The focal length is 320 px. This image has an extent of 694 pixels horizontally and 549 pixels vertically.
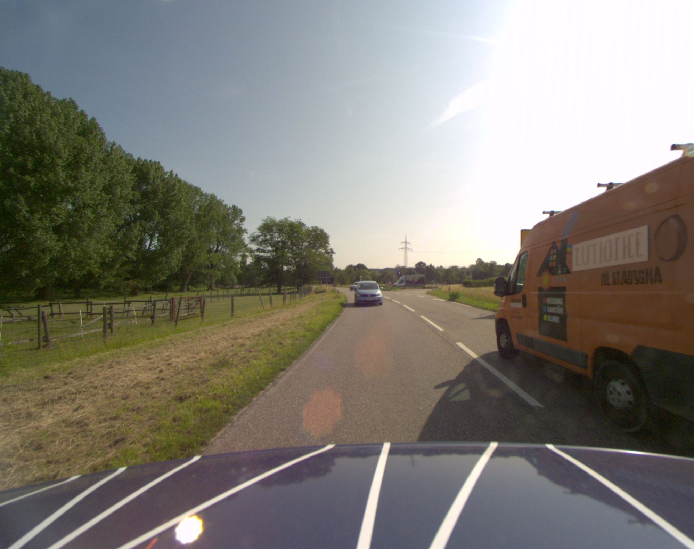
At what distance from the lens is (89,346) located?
14.0 m

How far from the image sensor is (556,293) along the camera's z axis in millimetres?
4208

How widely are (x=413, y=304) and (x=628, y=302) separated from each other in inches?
736

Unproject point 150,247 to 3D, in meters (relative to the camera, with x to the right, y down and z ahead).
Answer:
(-48.07, -6.63, 86.83)

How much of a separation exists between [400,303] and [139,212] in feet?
249

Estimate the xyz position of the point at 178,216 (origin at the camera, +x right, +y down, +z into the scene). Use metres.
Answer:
(-39.53, -13.69, 82.77)

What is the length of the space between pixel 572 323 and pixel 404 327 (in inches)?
311

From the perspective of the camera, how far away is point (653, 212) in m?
2.39

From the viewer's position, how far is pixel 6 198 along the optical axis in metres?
44.1

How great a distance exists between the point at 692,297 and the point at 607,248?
3.38ft

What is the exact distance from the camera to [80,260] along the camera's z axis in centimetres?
5147

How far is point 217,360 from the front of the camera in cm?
726

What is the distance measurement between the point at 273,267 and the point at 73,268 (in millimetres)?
30901

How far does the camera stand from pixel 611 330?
274 cm

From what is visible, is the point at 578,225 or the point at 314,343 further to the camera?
the point at 314,343

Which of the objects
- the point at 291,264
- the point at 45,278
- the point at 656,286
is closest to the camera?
the point at 656,286

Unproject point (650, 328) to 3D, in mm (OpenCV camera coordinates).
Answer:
(2538, 448, 2309)

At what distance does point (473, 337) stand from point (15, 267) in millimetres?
66780

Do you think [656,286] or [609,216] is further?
[609,216]

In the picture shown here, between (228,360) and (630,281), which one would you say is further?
(228,360)

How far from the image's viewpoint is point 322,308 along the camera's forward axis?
19.2 meters

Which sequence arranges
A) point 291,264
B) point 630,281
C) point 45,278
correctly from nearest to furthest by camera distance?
1. point 630,281
2. point 45,278
3. point 291,264

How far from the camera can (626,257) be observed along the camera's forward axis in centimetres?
268
